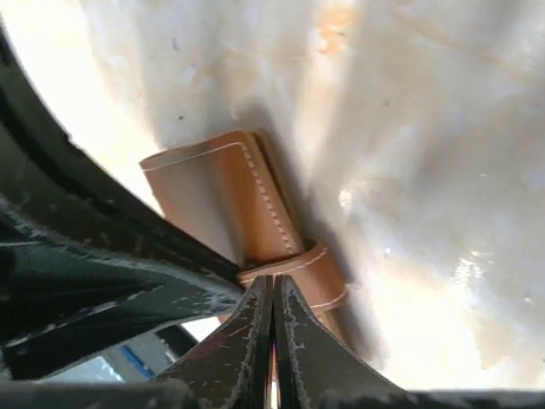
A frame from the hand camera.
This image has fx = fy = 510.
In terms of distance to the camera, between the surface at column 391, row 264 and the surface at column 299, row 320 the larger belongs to the surface at column 391, row 264.
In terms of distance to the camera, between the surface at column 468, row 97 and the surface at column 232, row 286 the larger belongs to the surface at column 232, row 286.
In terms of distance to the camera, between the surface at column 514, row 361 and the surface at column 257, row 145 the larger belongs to the surface at column 257, row 145.
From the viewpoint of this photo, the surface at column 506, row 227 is 125 mm away.
